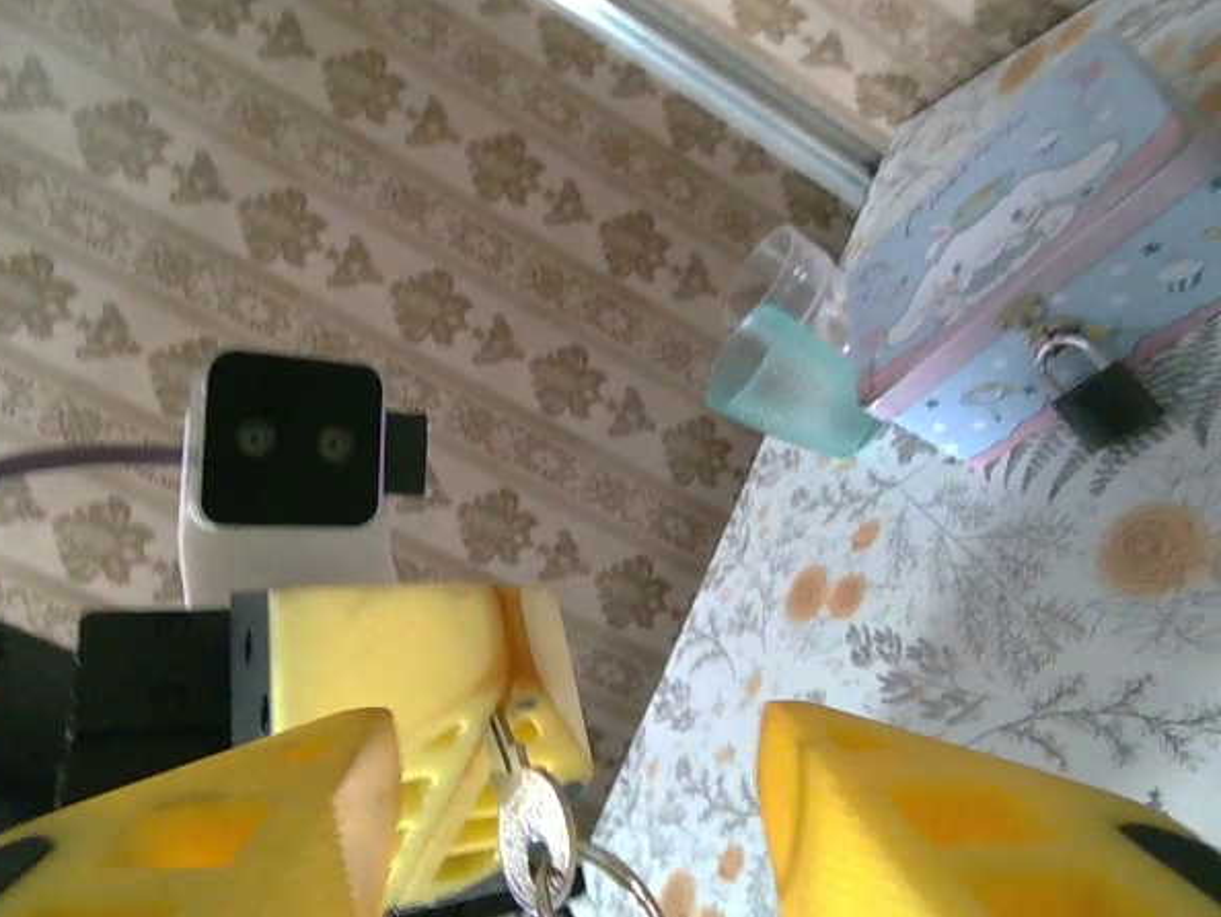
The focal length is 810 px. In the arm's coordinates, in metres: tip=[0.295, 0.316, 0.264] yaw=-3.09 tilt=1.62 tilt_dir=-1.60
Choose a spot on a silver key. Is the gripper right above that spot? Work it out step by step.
Silver key: at (537, 835)
Going straight down, the gripper lands: right of the picture
Gap right in the picture ≈ -0.023 m
Gap up in the picture ≈ 0.009 m
Picture right, in the arm's axes = (cos(yaw), sin(yaw)) = (cos(-3.09), sin(-3.09)) = (-0.999, -0.052)
Picture up, in the arm's axes = (-sin(yaw), cos(yaw)) = (0.052, -0.999)
Move = gap right × picture right + gap up × picture up = -0.023 × (-0.999, -0.052) + 0.009 × (0.052, -0.999) = (0.023, -0.008) m
New position = tip + move = (0.295, 0.316) + (0.023, -0.008) = (0.318, 0.308) m
Distance to move = √(0.023² + (-0.008)²) = 0.024 m
Lined up (within 0.02 m)? 0.024 ≥ 0.02, so no
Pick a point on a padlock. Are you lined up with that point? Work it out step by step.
Padlock: at (1098, 387)
Going straight down, the gripper lands: right of the picture
Gap right in the picture ≈ 0.089 m, after correcting for the viewing angle (in raw pixels, the point is left of the landing spot)
Gap up in the picture ≈ 0.251 m
Picture right, in the arm's axes = (cos(yaw), sin(yaw)) = (cos(-3.09), sin(-3.09)) = (-0.999, -0.052)
Picture up, in the arm's axes = (-sin(yaw), cos(yaw)) = (0.052, -0.999)
Move = gap right × picture right + gap up × picture up = 0.089 × (-0.999, -0.052) + 0.251 × (0.052, -0.999) = (-0.076, -0.255) m
New position = tip + move = (0.295, 0.316) + (-0.076, -0.255) = (0.219, 0.061) m
Distance to move = √((-0.076)² + (-0.255)²) = 0.266 m
Lined up (within 0.02 m)? 0.266 ≥ 0.02, so no
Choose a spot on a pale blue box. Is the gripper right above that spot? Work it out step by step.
Pale blue box: at (1016, 214)
Going straight down, the gripper lands: right of the picture
Gap right in the picture ≈ 0.137 m, after correcting for the viewing angle (in raw pixels, the point is left of the landing spot)
Gap up in the picture ≈ 0.300 m
Picture right, in the arm's axes = (cos(yaw), sin(yaw)) = (cos(-3.09), sin(-3.09)) = (-0.999, -0.052)
Picture up, in the arm's axes = (-sin(yaw), cos(yaw)) = (0.052, -0.999)
Move = gap right × picture right + gap up × picture up = 0.137 × (-0.999, -0.052) + 0.300 × (0.052, -0.999) = (-0.121, -0.307) m
New position = tip + move = (0.295, 0.316) + (-0.121, -0.307) = (0.174, 0.009) m
Distance to move = √((-0.121)² + (-0.307)²) = 0.330 m
Lined up (within 0.02 m)? 0.330 ≥ 0.02, so no
